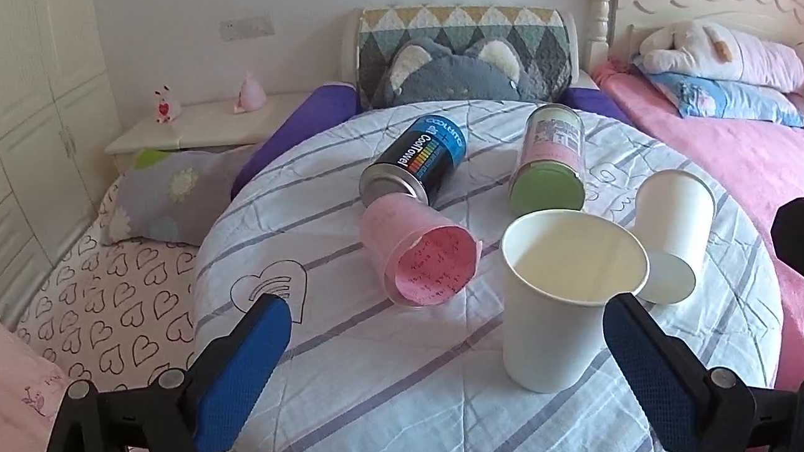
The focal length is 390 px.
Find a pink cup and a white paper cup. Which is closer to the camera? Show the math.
Pink cup: pixel (423, 255), depth ≈ 29.8 cm
White paper cup: pixel (569, 261), depth ≈ 20.9 cm
Comparison: 20.9 < 29.8
Answer: white paper cup
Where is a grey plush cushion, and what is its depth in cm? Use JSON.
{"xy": [170, 199], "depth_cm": 92.8}
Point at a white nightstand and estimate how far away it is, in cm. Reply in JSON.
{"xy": [204, 126], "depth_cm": 121.3}
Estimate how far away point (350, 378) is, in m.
0.206
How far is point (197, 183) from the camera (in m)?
0.948
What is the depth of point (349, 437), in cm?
17.3
